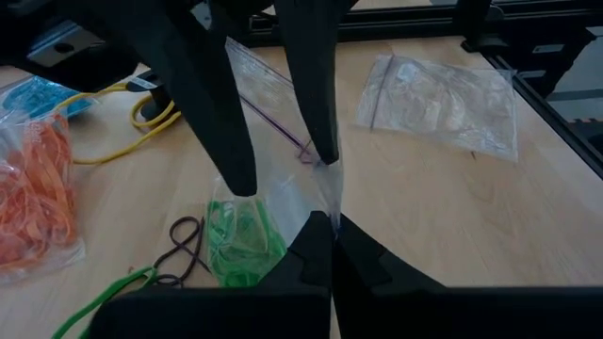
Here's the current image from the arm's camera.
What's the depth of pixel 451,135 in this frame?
30.6 cm
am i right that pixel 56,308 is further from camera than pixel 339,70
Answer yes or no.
no
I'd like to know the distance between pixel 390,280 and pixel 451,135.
28.4 cm
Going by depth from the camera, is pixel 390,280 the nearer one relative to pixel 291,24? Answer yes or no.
yes
